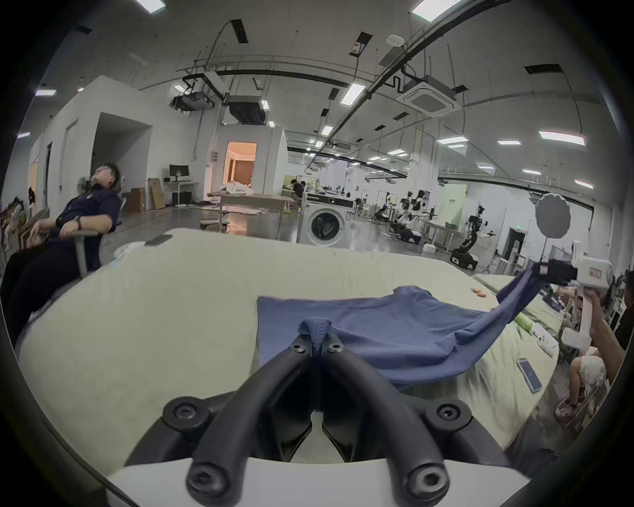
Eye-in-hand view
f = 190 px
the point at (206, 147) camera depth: 5.0 metres
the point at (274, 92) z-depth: 6.1 metres
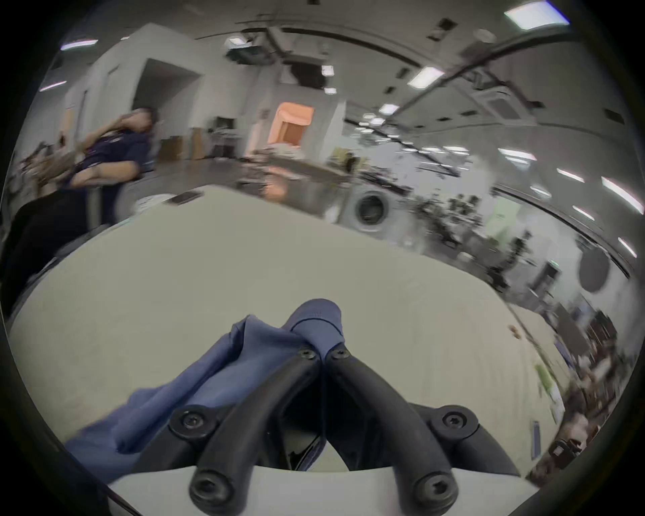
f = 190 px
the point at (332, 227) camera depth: 0.9 metres
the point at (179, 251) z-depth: 0.4 metres
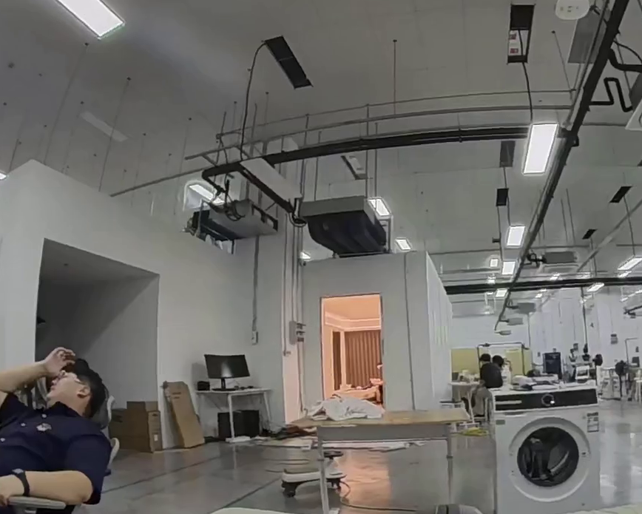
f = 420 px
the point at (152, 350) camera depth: 5.5 metres
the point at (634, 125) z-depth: 3.3 metres
